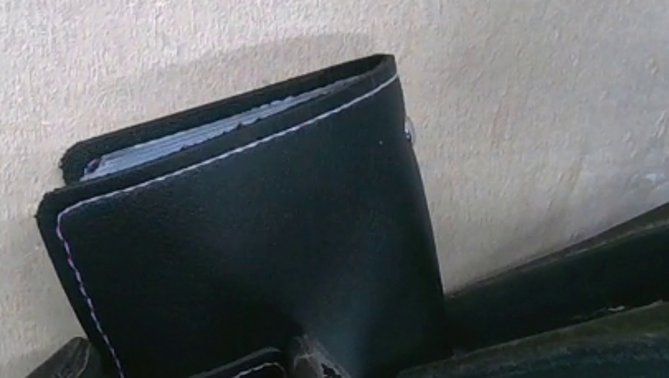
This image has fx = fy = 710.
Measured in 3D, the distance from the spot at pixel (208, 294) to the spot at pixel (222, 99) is 1.6 inches.
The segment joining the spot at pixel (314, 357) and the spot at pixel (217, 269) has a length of 1.0 inches.
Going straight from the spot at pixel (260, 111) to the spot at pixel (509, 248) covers 3.1 inches.
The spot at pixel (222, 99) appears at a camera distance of 5.8 inches.
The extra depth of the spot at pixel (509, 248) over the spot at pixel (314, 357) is 2.4 inches.
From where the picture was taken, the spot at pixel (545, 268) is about 6.4 inches away.
